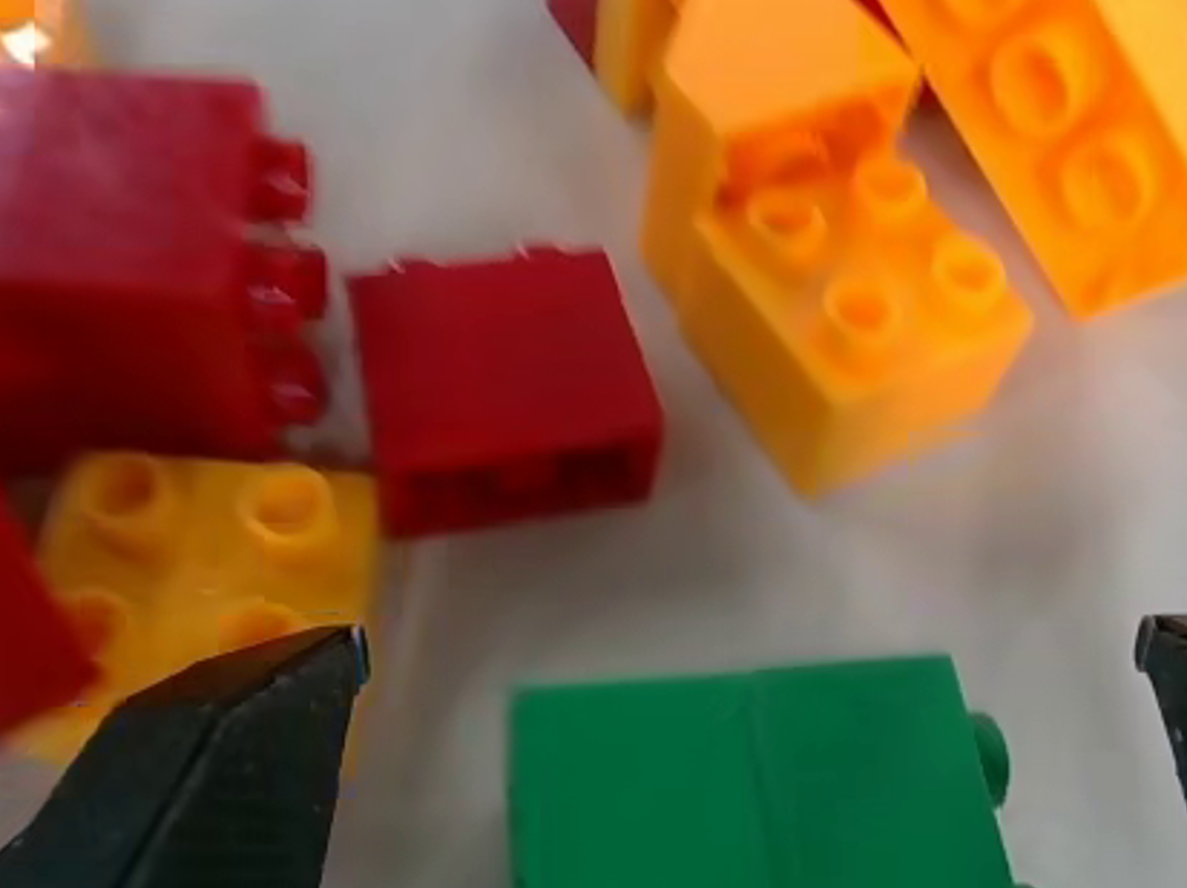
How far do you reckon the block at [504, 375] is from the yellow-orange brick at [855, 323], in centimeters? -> 4.1 cm
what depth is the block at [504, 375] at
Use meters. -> 0.128 m
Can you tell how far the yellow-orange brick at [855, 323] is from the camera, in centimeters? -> 13.3 cm
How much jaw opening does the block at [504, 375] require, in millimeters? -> 31 mm
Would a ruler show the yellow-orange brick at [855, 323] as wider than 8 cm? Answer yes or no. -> No
